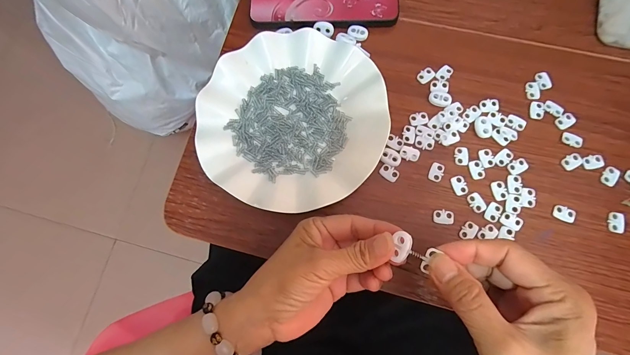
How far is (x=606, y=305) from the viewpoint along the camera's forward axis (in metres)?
0.262

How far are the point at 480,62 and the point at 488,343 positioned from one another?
0.910 feet

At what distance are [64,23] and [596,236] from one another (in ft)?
2.732

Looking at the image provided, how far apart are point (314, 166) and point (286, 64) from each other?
11.7 centimetres

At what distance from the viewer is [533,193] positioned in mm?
284

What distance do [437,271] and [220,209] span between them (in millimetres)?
207

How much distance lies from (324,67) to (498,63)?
0.613ft

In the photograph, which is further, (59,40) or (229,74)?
(59,40)

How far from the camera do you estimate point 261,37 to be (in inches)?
12.33

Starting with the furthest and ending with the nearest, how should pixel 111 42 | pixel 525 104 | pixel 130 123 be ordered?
1. pixel 130 123
2. pixel 111 42
3. pixel 525 104

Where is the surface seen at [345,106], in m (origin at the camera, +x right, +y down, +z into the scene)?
(0.031, -0.073, 0.306)

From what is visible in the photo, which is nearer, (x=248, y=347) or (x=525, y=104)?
(x=248, y=347)

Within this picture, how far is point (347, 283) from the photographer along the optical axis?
0.253 metres

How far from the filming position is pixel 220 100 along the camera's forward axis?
303mm

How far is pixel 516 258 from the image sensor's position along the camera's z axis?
187 millimetres

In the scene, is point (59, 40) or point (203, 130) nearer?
point (203, 130)

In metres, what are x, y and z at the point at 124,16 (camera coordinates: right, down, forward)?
(-0.309, -0.261, 0.479)

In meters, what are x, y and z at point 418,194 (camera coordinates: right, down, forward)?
(0.101, 0.017, 0.292)

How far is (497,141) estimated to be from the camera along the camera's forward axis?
0.977 ft

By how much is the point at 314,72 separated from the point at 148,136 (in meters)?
0.799

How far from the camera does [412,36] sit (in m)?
0.330

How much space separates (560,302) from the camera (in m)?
0.169

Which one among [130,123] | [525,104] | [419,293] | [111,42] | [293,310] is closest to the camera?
[293,310]
